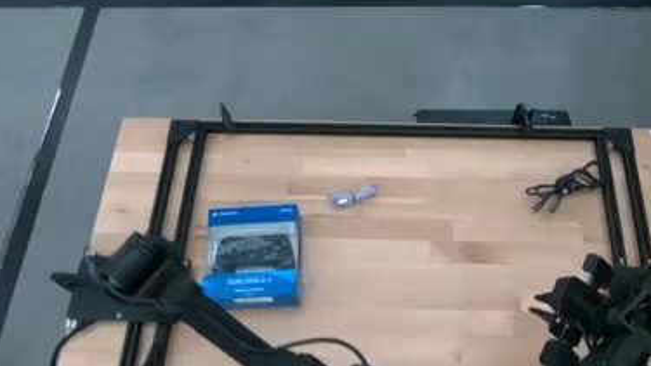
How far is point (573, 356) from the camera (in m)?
0.782
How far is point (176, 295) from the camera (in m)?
0.646
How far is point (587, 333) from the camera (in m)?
0.772
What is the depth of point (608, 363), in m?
0.660
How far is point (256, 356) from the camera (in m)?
0.685
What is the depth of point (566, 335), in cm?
79.0
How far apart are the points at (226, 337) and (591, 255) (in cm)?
52.3
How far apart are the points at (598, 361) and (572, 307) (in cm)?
8.9
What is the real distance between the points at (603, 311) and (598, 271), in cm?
7.2
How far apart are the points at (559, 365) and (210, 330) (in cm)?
46.6
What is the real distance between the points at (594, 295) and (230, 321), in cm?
48.3
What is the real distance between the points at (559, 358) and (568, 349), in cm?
2.1
